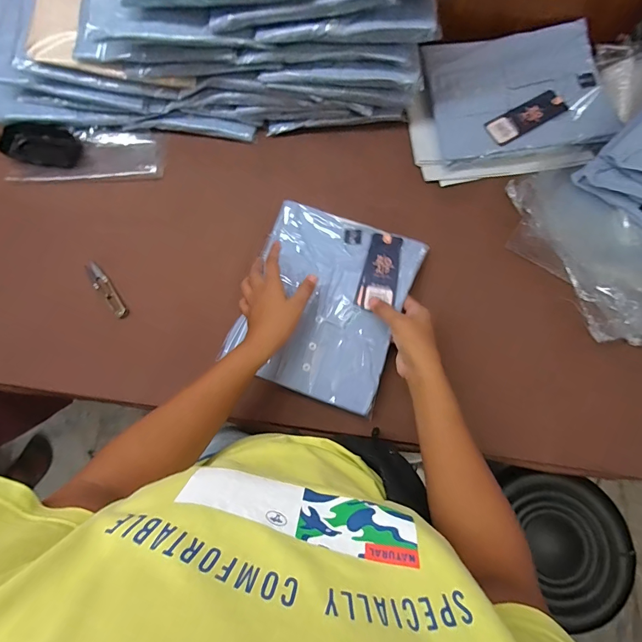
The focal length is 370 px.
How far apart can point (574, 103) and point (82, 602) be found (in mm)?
765

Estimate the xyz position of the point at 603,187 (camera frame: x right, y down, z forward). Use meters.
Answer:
(0.398, -0.187, 0.518)

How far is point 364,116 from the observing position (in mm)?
561

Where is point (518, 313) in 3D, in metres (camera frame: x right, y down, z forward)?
(0.292, -0.011, 0.543)

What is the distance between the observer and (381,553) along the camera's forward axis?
0.740ft

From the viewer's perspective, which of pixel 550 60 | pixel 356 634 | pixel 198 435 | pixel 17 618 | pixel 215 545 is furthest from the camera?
pixel 550 60

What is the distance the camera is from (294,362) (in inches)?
19.35

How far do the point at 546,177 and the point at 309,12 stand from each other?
0.396 meters

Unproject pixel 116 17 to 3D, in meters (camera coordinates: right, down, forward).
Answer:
(-0.230, -0.342, 0.415)

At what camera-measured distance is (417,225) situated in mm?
567

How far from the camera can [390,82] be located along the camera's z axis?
491mm

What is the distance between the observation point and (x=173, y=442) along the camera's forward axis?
37.4cm

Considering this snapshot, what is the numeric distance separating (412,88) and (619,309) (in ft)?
1.359

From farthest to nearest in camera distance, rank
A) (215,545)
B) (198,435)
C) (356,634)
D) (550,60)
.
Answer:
(550,60) > (198,435) > (215,545) > (356,634)

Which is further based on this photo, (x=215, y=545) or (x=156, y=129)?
(x=156, y=129)

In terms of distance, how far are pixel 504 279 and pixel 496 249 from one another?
46 mm

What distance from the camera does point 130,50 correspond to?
1.565ft

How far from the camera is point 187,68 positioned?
1.631ft

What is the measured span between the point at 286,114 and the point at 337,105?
7.8 cm

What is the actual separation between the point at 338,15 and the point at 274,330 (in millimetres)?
370

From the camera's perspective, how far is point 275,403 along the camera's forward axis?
513 mm

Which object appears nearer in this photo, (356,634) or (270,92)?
(356,634)
